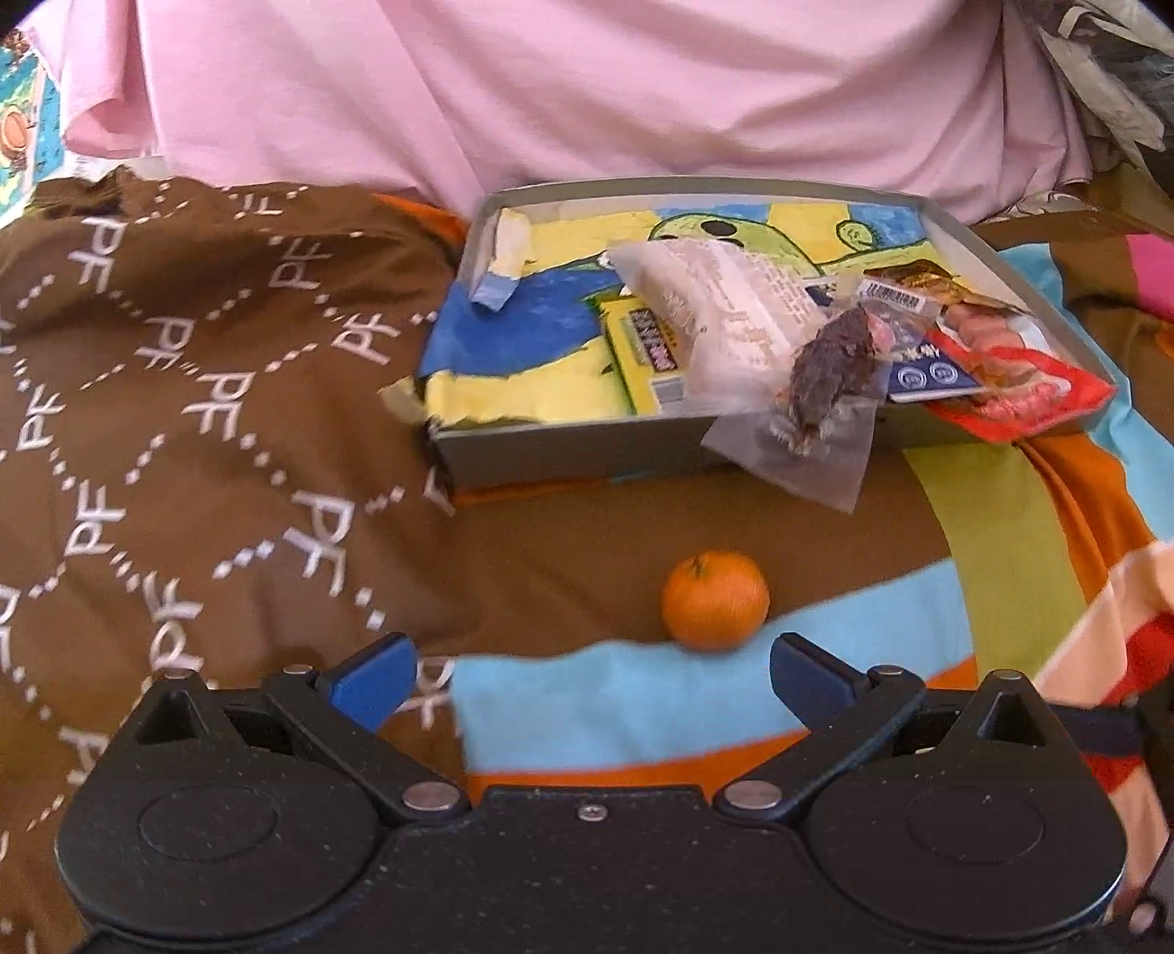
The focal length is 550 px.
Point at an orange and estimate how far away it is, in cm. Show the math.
Pixel: (715, 597)
Edges: (661, 601), (769, 601)
Span in pixels = 769 - 661 = 108 px
Actual span ≈ 3.7 cm
Distance from the camera = focal length × actual span / span in pixels = 550 × 3.7 / 108 = 18.8 cm
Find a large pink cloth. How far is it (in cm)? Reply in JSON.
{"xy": [438, 100], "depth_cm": 29.9}
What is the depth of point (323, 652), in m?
0.16
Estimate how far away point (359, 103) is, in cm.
27.6
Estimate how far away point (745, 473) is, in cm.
22.4
